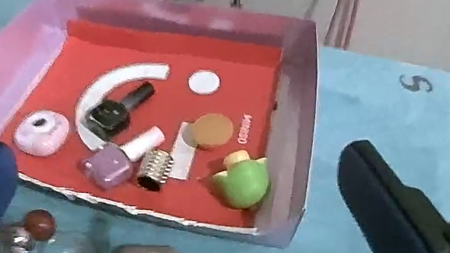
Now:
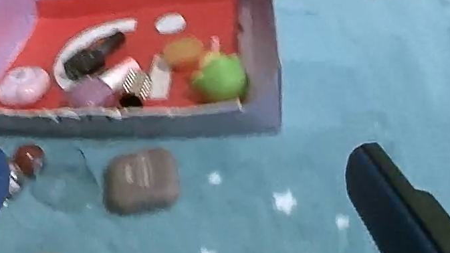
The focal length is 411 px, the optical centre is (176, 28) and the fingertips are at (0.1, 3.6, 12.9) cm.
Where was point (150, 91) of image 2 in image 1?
[169, 172]
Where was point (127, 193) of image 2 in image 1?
out of view
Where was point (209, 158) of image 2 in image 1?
out of view
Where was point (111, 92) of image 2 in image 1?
[130, 166]
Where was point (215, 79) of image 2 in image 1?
[237, 185]
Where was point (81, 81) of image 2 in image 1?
[102, 142]
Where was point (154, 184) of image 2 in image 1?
out of view
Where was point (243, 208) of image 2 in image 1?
out of view
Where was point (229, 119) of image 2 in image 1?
[240, 237]
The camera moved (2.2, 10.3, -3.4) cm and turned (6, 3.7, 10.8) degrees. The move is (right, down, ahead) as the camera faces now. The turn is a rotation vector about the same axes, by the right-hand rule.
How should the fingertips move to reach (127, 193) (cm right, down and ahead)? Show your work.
In image 1: out of view, so can't triangulate
Estimated depth ≈ 25.6 cm
Right of the camera ≈ -3.3 cm
Down from the camera ≈ 10.9 cm
From the fingertips = (right, down, depth) - fingertips = (-3.3, 10.9, 25.6) - (0.1, 3.6, 12.9) = (-3.4, 7.3, 12.7) cm
Would closing now pinch that exact spot? no
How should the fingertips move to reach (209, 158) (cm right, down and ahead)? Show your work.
In image 1: out of view, so can't triangulate
Estimated depth ≈ 29.4 cm
Right of the camera ≈ 2.5 cm
Down from the camera ≈ 9.6 cm
From the fingertips = (right, down, depth) - fingertips = (2.5, 9.6, 29.4) - (0.1, 3.6, 12.9) = (2.4, 6.0, 16.5) cm
Would closing now pinch that exact spot? no
